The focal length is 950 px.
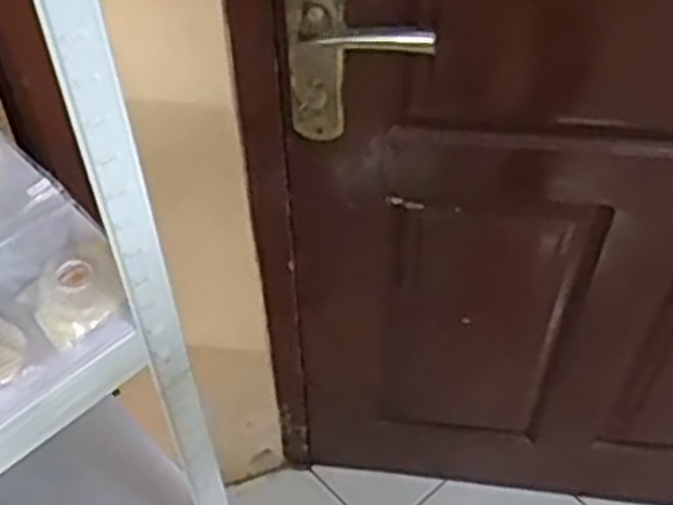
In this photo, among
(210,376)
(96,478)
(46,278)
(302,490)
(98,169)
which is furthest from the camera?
(302,490)

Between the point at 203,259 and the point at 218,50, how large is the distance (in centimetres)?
35.3

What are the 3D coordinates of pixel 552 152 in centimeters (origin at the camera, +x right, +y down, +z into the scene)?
(23.5, -10.9, 106.1)

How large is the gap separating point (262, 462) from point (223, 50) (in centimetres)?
91.4

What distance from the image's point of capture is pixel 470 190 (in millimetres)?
1138

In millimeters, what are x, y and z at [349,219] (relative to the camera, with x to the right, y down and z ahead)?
(14, -41, 1189)

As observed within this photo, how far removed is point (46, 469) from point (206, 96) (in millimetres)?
448

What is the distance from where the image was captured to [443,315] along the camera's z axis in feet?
4.529

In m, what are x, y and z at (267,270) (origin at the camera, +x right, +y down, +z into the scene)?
(-0.093, 0.024, 1.262)

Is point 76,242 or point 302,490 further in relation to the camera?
point 302,490

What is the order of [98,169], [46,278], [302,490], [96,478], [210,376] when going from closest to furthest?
[98,169] < [46,278] < [96,478] < [210,376] < [302,490]

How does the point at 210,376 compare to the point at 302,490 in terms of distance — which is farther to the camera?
the point at 302,490

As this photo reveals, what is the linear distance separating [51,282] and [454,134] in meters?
0.525

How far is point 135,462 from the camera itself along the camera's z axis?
41.35 inches

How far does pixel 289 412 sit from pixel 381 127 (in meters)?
0.682

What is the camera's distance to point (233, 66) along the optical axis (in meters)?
0.973

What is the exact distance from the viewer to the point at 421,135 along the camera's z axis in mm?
1059

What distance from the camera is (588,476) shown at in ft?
5.358

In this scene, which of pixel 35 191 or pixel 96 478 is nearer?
pixel 35 191

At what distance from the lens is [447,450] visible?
1.624m

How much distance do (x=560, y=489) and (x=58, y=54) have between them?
137.6cm

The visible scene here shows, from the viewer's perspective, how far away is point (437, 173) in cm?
112.1

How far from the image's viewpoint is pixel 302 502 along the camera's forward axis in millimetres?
1624
